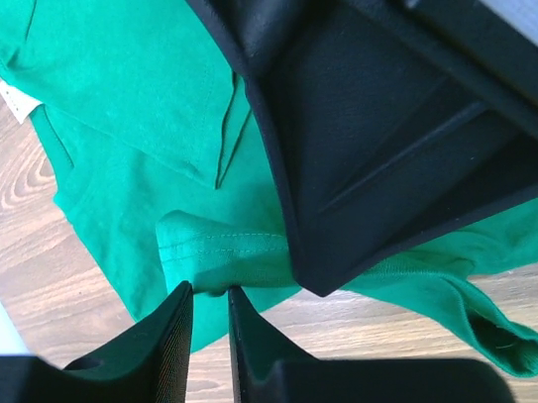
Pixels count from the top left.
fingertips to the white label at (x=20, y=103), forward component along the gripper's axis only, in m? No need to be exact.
0.18m or so.
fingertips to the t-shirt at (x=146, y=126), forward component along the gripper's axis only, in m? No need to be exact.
0.13m or so.
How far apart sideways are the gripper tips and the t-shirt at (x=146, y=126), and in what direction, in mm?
About 43mm to the left.
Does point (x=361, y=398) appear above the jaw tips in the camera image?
No.
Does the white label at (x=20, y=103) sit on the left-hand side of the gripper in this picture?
Yes
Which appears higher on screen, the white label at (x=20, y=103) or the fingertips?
In the picture, the white label at (x=20, y=103) appears higher than the fingertips.
